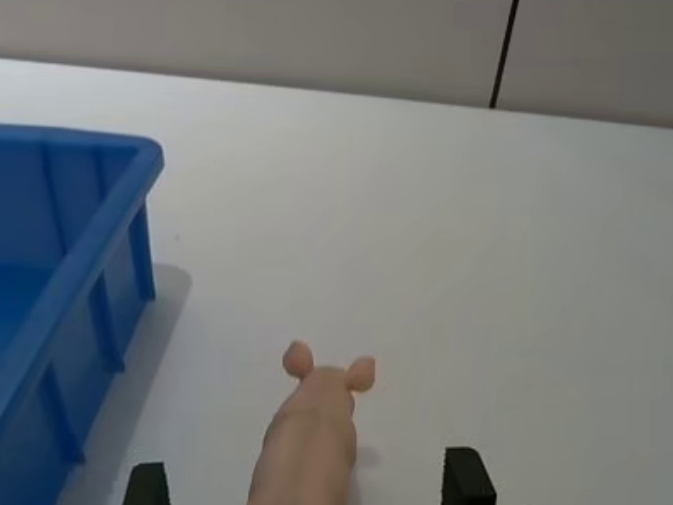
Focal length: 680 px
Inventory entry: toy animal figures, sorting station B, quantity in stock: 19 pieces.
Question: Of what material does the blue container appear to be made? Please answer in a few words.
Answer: Rigid moulded plastic

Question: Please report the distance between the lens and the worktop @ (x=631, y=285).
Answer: 34.3 cm.

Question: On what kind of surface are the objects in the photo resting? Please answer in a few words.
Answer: A plain white tabletop

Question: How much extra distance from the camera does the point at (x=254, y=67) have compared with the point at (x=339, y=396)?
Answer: 31.6 cm.

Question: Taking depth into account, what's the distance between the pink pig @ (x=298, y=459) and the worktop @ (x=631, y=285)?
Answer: 22.8 cm.

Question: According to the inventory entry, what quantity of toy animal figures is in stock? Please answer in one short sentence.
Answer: The quantity in stock is 19 pieces.

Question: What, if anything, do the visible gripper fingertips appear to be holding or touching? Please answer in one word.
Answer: Nothing

